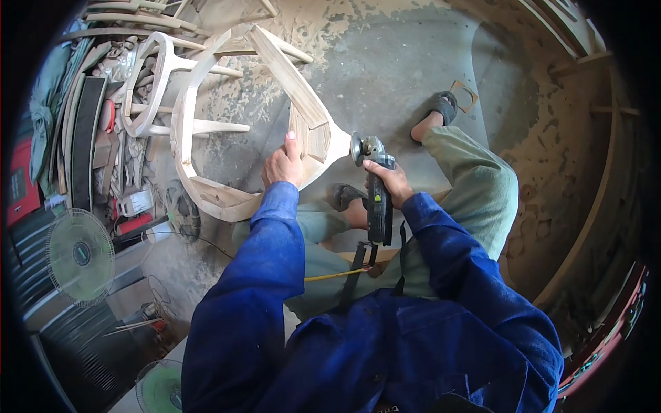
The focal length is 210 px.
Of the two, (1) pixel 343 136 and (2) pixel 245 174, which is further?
(2) pixel 245 174

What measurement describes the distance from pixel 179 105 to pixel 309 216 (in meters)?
0.555

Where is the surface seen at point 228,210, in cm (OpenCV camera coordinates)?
(-26.7, -1.7, 51.3)

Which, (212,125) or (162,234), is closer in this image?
(212,125)

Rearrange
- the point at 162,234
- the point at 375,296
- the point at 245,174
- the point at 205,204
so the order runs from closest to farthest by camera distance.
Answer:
the point at 375,296, the point at 205,204, the point at 245,174, the point at 162,234

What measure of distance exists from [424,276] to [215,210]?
554 mm

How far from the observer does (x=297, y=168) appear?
40.2 cm

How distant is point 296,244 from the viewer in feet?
1.207

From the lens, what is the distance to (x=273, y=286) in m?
0.285

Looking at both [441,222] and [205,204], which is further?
[205,204]

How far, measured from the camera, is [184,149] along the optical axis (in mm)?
513

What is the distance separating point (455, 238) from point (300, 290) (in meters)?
0.286

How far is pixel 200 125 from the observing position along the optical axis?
61.5 cm

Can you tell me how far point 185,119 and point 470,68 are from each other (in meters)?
1.054

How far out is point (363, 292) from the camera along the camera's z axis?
427 millimetres

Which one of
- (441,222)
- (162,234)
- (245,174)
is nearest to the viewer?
(441,222)

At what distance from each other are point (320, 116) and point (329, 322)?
0.355m

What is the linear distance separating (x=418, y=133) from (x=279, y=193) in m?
0.561

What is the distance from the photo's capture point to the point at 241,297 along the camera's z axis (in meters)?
0.245

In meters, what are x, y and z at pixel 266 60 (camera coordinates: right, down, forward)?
(-0.144, -0.352, 0.366)

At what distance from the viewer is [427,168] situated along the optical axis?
0.759 meters

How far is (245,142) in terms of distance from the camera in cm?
94.6

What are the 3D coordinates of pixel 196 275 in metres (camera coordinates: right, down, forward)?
(-1.034, 0.454, 1.363)
